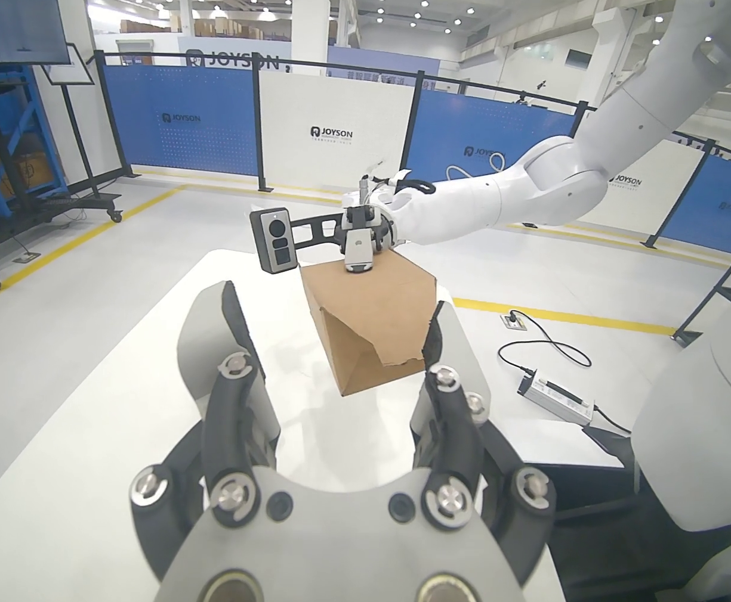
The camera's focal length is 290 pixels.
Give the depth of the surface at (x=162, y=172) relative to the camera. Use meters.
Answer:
The camera is 2.952 meters from the surface at (x=162, y=172).
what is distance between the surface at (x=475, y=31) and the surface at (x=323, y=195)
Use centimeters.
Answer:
Looks like 500.4 centimeters.
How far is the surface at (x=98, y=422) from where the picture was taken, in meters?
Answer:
That's 0.306 meters.
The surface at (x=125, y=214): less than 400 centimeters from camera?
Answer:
yes
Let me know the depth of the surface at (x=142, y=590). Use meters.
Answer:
Around 0.202 meters.
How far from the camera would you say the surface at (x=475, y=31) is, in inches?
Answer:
Roughly 201.7 inches from the viewpoint.
